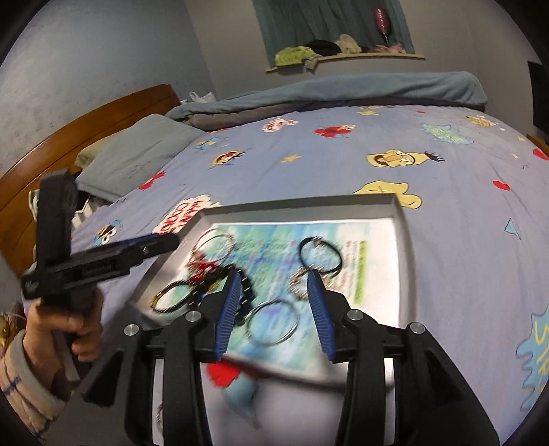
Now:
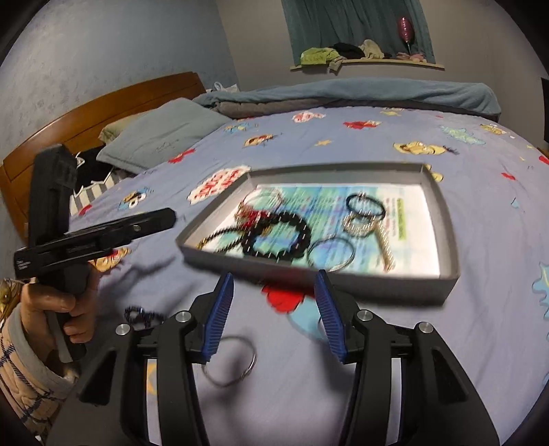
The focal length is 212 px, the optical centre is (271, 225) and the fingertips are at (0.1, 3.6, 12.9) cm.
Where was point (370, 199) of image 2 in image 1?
[327, 244]
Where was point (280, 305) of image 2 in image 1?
[218, 378]
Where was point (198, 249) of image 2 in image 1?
[151, 307]
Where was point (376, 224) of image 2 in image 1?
[327, 283]
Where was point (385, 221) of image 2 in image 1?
[341, 277]
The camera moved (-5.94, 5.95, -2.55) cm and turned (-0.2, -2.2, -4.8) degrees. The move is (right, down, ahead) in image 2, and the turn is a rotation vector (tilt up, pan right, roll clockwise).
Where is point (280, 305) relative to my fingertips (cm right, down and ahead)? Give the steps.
In image 1: (218, 378)
Lens distortion: too large to triangulate
Depth ~ 17.1 cm
Right of the camera ~ 0.8 cm
Down from the camera ~ 6.8 cm
From the fingertips = (right, down, depth) - fingertips = (0.8, 6.8, 17.1) - (0.1, 3.6, 12.9) = (0.7, 3.2, 4.2) cm
Between the fingers? no
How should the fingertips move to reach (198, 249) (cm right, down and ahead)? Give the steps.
In image 1: (151, 307)
Lens distortion: too large to triangulate
Depth ~ 21.8 cm
Right of the camera ~ -7.9 cm
Down from the camera ~ 2.7 cm
From the fingertips = (right, down, depth) - fingertips = (-7.9, 2.7, 21.8) - (0.1, 3.6, 12.9) = (-8.0, -0.9, 8.9) cm
Between the fingers? no
